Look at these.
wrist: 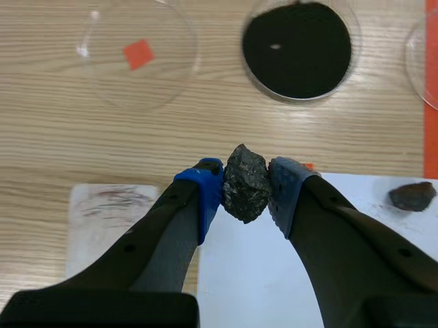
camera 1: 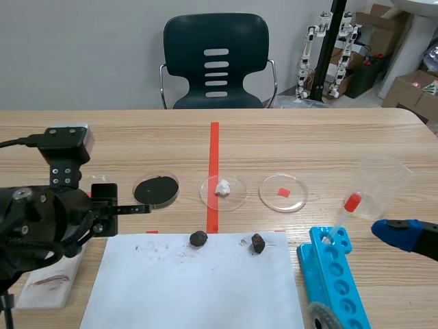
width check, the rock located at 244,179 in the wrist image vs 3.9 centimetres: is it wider No
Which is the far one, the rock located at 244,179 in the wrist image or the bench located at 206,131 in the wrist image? The bench
